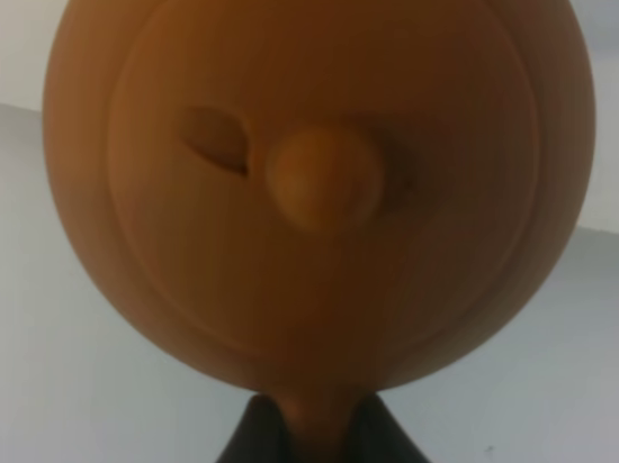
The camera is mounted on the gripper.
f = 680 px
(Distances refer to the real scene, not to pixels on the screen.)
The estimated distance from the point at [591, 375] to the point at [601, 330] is 21 mm.
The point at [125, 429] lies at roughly 308 mm from the camera.
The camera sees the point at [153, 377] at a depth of 312 mm.
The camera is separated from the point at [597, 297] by 309 mm.
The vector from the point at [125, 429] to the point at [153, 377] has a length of 26 mm.
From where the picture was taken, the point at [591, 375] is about 306 mm away.
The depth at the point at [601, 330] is 308 mm.
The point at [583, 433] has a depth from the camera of 305 mm.
